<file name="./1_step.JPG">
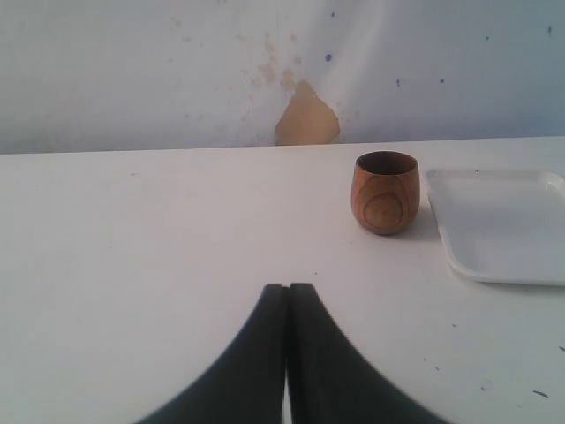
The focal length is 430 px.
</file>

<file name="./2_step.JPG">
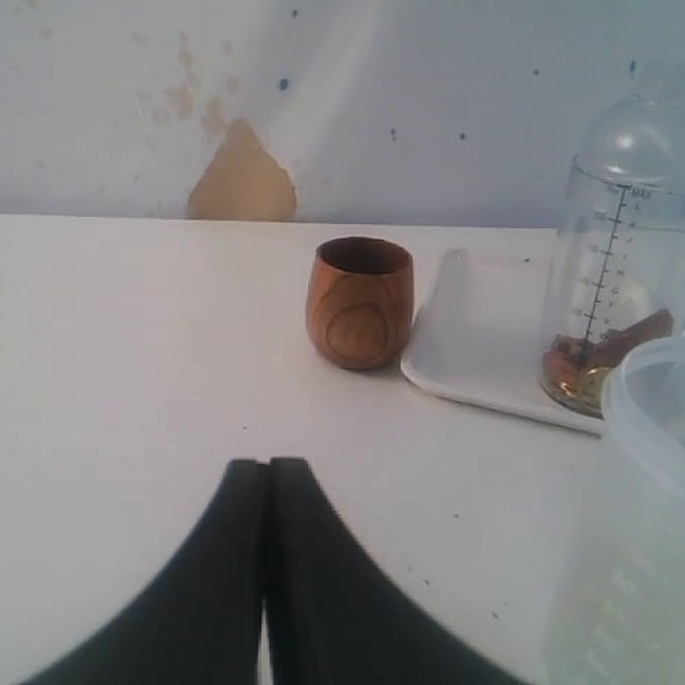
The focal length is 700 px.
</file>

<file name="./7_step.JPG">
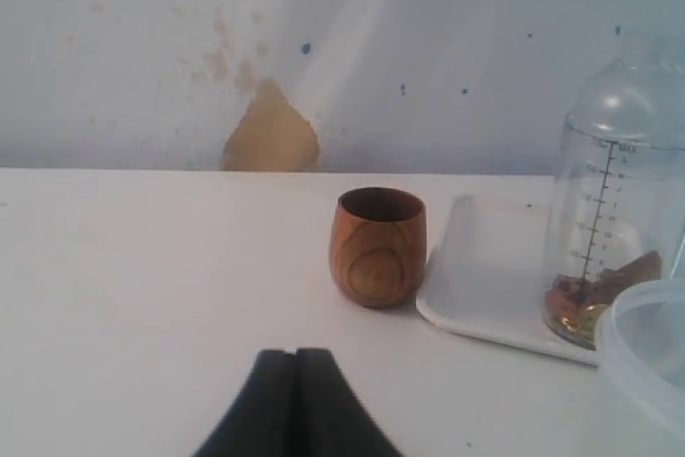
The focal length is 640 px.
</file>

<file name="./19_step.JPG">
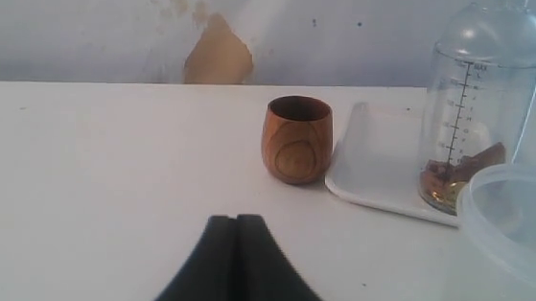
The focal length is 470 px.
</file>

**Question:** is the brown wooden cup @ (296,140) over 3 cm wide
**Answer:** yes

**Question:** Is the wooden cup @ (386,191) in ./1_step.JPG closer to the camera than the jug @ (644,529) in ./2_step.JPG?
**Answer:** no

